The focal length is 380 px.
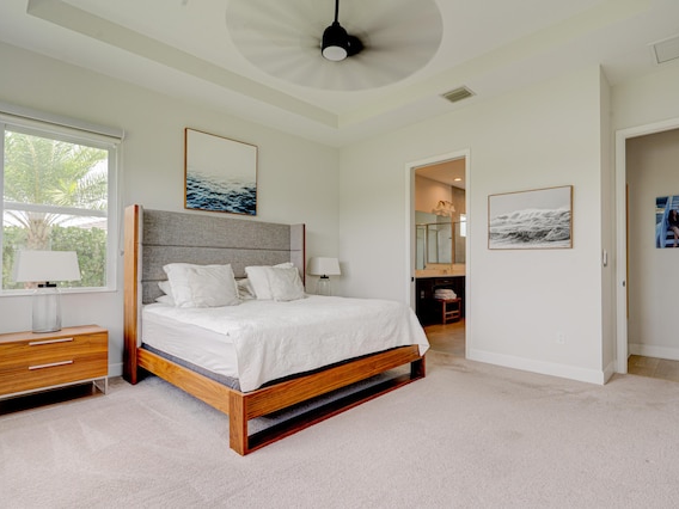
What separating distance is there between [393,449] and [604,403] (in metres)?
1.82

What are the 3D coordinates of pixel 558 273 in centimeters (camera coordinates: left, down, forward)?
(-206, 17, 359)

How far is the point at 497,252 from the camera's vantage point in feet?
13.1

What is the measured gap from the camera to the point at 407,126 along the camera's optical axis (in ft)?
15.9

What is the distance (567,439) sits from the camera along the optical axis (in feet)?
7.50

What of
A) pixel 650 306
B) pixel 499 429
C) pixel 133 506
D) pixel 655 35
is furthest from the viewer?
pixel 650 306

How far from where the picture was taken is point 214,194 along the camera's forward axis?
14.1 ft

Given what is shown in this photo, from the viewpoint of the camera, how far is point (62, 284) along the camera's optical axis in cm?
332

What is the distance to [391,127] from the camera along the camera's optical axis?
4.89m

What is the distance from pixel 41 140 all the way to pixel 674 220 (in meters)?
6.32

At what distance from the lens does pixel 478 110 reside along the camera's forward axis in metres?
4.18

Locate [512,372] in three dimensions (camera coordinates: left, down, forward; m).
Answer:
(-1.67, 1.14, 3.71)

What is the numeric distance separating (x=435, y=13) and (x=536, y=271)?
108 inches

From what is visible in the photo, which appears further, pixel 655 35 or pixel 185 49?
pixel 185 49

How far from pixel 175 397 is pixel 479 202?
347cm

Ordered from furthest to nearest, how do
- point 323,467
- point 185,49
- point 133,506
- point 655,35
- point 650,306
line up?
point 650,306 > point 185,49 > point 655,35 > point 323,467 > point 133,506

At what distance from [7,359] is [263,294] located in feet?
6.65

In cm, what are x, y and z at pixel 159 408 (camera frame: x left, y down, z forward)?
(130, 111, 277)

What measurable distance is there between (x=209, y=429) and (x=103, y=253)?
2.10 m

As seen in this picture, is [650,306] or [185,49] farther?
[650,306]

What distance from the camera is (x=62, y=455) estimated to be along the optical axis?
6.85 ft

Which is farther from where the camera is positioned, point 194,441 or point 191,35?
point 191,35

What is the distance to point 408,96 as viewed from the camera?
4195mm
